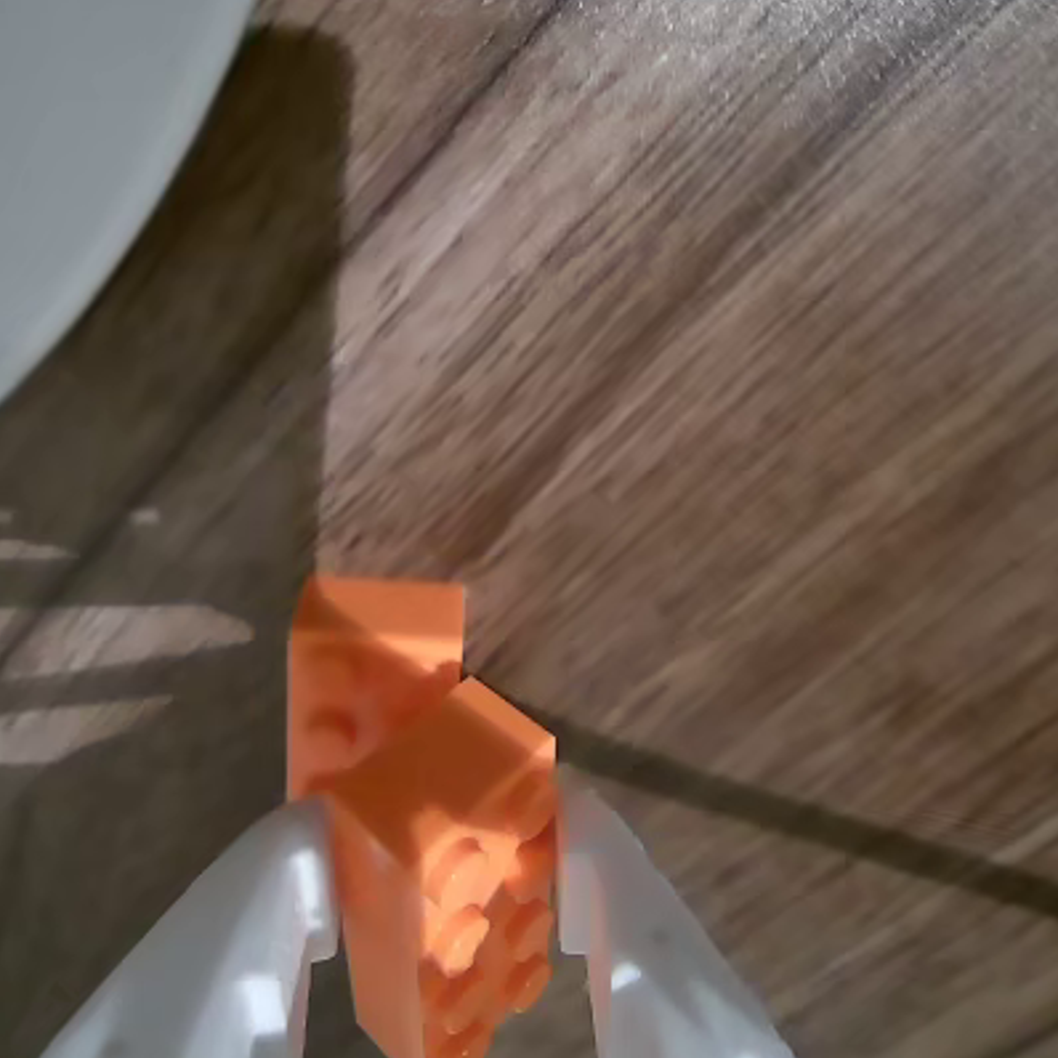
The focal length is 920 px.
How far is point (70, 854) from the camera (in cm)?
12.5
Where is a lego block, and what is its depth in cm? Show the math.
Location: (378, 641)
Edges: (289, 686), (443, 695)
Apparent size = √((443 − 289)² + (695 − 686)²) = 154 px
Actual size ≈ 1.7 cm
Depth = focal length × actual size / apparent size = 920 × 1.7 / 154 = 10.2 cm
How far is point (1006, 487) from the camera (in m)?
0.098
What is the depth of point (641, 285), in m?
0.092
